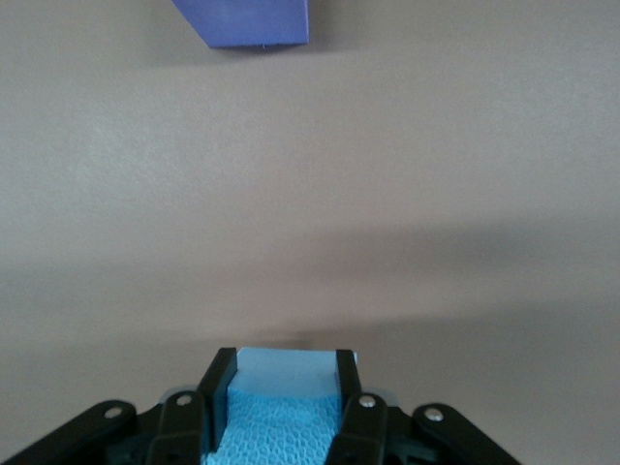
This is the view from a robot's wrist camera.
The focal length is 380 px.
Find the depth of the light sky-blue block at (287, 369).

155 mm.

Now find how far the surface at (165, 133) is from the light sky-blue block at (287, 369).

156 mm.

How far is the surface at (3, 304) away from the surface at (448, 87)?

307 mm.

Estimate depth: the surface at (168, 207).

229 mm.

